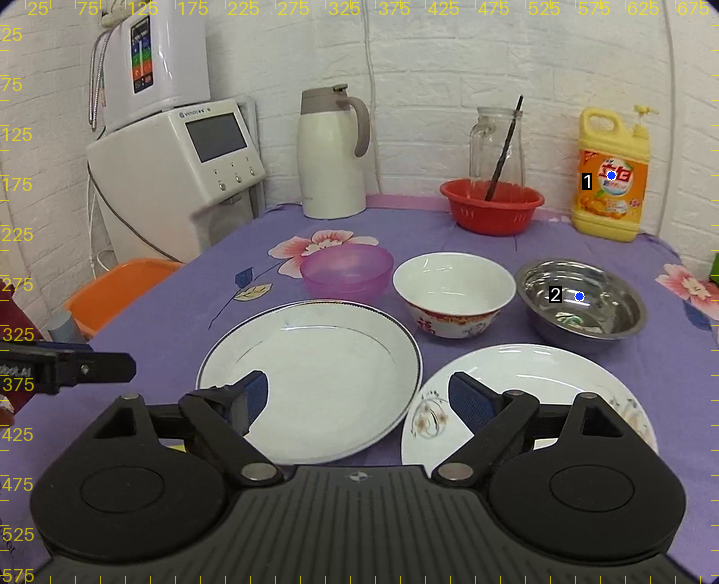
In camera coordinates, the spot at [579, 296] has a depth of 29.5 cm.
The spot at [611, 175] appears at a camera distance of 42.4 cm.
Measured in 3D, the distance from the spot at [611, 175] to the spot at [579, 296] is 31.0 cm.
